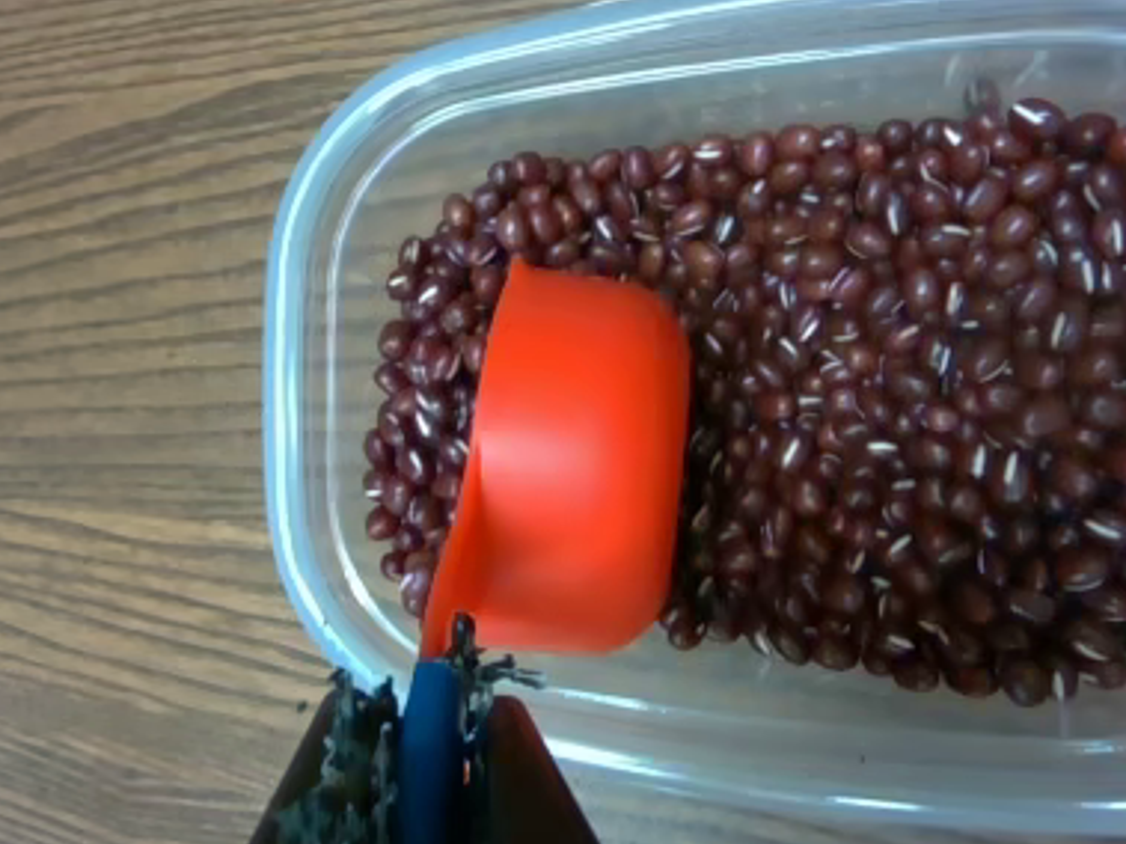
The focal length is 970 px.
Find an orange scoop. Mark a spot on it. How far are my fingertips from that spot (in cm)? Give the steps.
Where the fingertips would meet: at (453, 745), depth ~ 9.5 cm
Orange scoop: at (560, 545), depth ~ 13.6 cm
Forward = object depth - fingertip depth = 13.6 - 9.5 = 4.1 cm
Right of the fingertips ~ 1.5 cm
Down from the fingertips ~ -1.3 cm
Total distance = sqrt(forward**2 + right**2 + down**2) = sqrt(4.1**2 + 1.5**2 + (-1.3)**2) = 4.6 cm
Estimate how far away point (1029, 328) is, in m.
0.147
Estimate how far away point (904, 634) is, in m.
0.148
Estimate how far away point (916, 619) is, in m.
0.147
